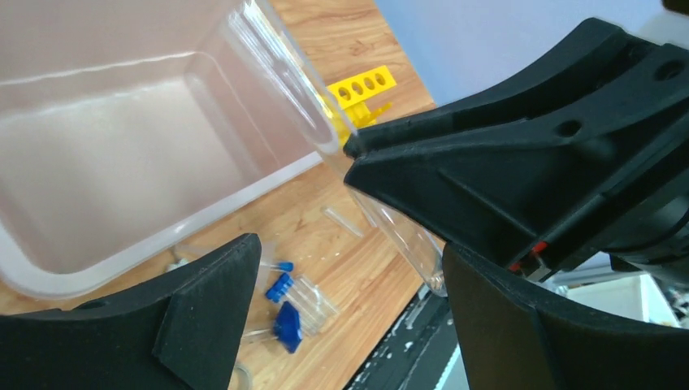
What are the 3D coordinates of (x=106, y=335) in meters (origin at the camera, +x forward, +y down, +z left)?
(0.057, 0.022, 0.040)

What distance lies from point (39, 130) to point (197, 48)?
0.183 metres

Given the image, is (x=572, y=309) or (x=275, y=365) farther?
(x=275, y=365)

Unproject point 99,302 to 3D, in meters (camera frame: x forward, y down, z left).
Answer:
(0.073, 0.022, 0.053)

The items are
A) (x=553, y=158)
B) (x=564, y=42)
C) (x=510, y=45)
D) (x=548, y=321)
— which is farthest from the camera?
(x=510, y=45)

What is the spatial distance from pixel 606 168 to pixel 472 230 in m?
0.053

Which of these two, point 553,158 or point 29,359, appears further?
point 553,158

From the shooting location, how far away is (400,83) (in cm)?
76.5

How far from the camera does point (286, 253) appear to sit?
46.0cm

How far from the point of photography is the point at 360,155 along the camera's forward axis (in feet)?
0.456

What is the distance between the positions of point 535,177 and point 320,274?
383mm

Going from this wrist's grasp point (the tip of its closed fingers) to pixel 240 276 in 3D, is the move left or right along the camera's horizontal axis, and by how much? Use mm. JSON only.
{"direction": "left", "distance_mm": 38}

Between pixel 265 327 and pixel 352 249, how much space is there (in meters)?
0.174

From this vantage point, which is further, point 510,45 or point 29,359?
point 510,45

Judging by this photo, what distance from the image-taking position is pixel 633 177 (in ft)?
0.404

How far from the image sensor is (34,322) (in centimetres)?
4.4

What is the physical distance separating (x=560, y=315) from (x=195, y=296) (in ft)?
0.274

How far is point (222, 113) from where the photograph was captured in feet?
1.491

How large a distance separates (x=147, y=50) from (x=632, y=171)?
0.425m

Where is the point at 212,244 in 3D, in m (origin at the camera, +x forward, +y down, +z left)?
(0.404, 0.052, 0.160)

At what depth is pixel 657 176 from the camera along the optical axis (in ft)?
0.399

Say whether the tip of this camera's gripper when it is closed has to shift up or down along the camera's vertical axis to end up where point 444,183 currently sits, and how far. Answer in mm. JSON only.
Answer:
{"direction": "up", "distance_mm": 25}

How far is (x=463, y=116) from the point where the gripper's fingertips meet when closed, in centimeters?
7.3

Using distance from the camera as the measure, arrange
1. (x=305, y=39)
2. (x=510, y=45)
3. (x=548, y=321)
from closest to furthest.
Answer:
1. (x=548, y=321)
2. (x=305, y=39)
3. (x=510, y=45)

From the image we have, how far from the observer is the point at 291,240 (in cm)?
47.1

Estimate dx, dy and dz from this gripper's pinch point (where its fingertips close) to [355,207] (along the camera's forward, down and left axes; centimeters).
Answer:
(41.3, -0.4, -0.8)

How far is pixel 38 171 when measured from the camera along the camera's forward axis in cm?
32.3
